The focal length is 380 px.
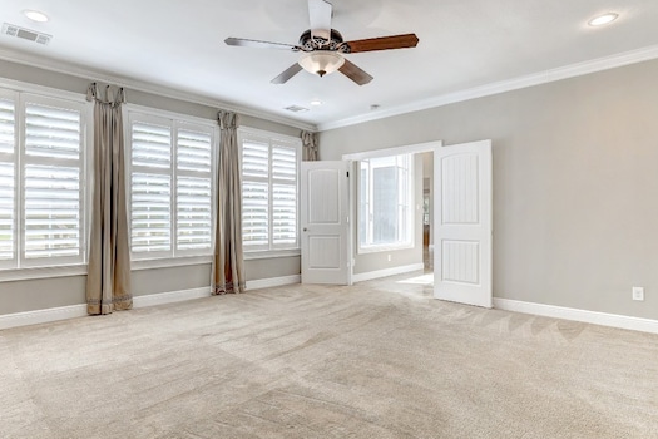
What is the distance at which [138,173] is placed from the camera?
4694 mm

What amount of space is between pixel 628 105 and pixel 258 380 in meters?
4.56

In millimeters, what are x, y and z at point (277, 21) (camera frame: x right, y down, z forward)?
(-450, -1707, 3203)

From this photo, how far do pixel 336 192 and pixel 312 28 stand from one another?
12.5 ft

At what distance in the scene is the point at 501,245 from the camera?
4.94 metres

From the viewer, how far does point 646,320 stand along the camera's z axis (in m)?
4.01

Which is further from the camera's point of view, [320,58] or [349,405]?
[320,58]

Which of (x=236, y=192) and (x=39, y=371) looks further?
(x=236, y=192)

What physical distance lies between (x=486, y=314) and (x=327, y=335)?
210 centimetres

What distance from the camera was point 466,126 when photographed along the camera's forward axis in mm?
5241

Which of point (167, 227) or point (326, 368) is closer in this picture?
point (326, 368)

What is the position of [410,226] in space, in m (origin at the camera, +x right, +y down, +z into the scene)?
(1.79, 0.15, 8.48)

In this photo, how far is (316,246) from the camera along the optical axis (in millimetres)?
6529

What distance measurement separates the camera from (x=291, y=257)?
260 inches

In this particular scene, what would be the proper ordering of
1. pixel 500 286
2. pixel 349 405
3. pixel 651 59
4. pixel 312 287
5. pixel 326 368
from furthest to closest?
pixel 312 287 > pixel 500 286 > pixel 651 59 > pixel 326 368 > pixel 349 405

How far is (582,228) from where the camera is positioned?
4381 millimetres

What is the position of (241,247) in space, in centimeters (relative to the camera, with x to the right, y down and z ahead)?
(-134, 42, 564)

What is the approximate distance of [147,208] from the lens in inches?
188

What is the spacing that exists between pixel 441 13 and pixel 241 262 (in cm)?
411

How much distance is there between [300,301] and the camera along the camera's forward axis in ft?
16.9

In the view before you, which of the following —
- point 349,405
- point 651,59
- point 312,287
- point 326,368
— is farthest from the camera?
point 312,287

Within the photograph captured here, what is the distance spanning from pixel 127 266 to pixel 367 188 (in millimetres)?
4814

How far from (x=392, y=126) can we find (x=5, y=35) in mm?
4903
